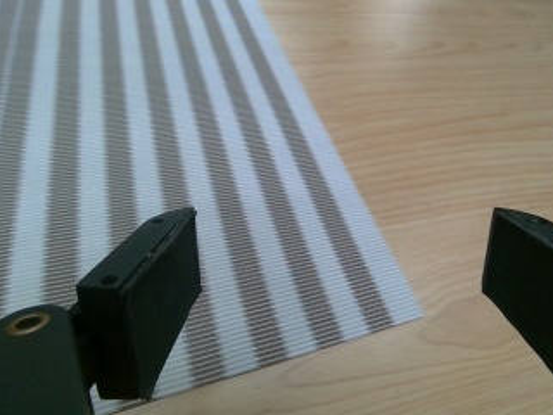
<question>At what distance from the camera does the spot at (218, 82) appear?</question>
<answer>About 23.3 centimetres</answer>
<question>Is the spot at (464, 324) nearer than 7 centimetres to the camera or not? Reply YES or NO.</question>
<answer>NO</answer>
<question>Roughly how much farther back than the spot at (234, 230) is the spot at (469, 180)?</question>
<answer>About 4.0 centimetres</answer>
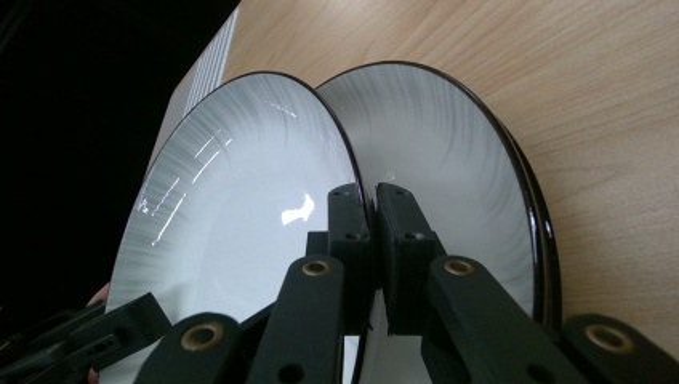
<question>At what distance from the camera does the spot at (553, 109) appear?</question>
<answer>About 12.3 centimetres</answer>
<question>Is the spot at (415, 39) nearer than 30 centimetres to the camera or not? Reply YES or NO.</question>
<answer>YES</answer>
<question>Roughly how much farther back than the spot at (317, 196) is the spot at (252, 157)?</question>
<answer>About 3.3 centimetres</answer>
